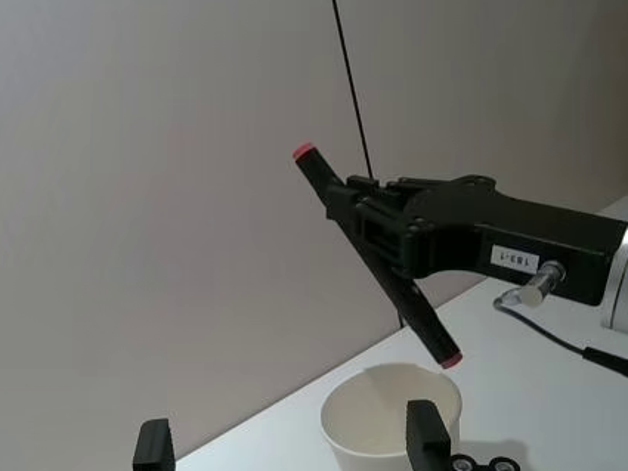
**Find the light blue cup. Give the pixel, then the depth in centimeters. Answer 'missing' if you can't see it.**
missing

